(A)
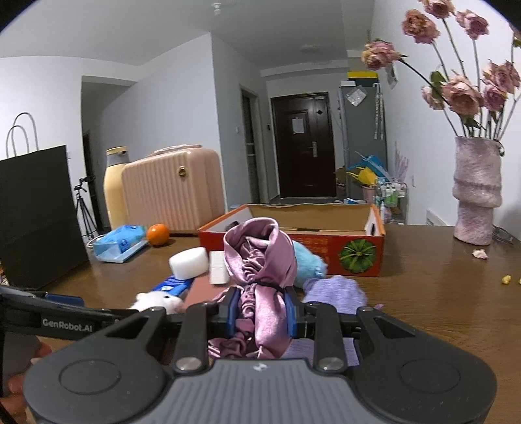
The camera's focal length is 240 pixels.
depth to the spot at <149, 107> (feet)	9.5
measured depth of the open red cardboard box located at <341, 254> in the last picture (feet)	1.2
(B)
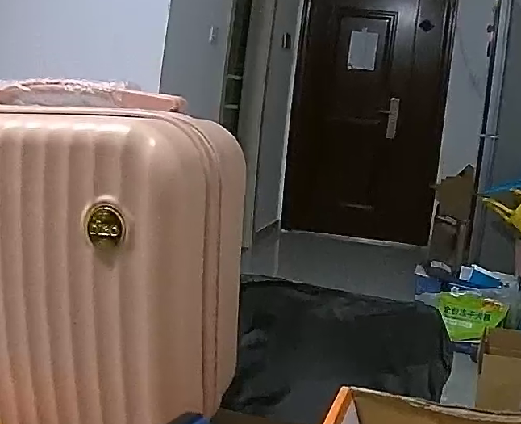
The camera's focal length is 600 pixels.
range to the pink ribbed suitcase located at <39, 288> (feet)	1.2
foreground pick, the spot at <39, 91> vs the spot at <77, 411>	spot at <77, 411>
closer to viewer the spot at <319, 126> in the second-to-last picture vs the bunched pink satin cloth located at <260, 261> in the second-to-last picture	bunched pink satin cloth located at <260, 261> in the second-to-last picture
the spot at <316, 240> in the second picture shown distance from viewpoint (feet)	15.5
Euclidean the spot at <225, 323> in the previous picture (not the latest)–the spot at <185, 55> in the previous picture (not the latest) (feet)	11.7
